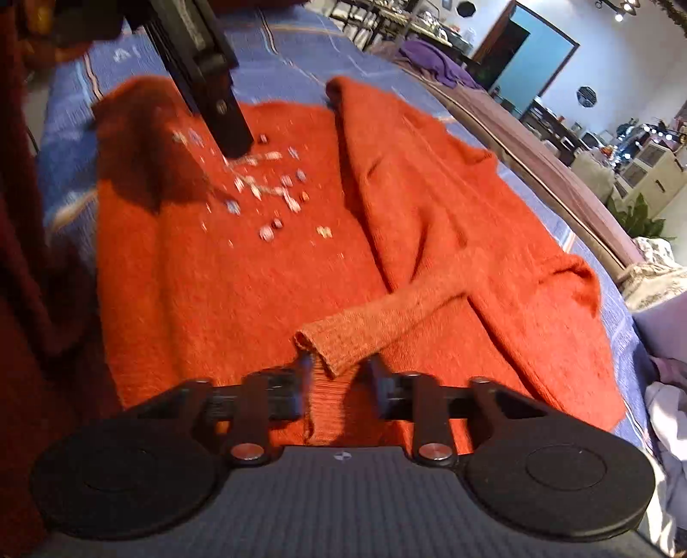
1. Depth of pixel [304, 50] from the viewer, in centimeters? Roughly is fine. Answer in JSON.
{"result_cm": 44}
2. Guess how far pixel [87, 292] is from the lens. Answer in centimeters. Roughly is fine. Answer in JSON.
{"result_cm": 13}
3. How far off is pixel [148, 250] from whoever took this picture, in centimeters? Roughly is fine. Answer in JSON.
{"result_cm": 14}
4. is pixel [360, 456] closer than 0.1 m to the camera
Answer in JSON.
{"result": true}
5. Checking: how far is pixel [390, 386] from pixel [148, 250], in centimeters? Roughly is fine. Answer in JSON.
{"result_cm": 14}
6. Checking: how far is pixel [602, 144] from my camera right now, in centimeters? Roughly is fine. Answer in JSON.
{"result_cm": 290}
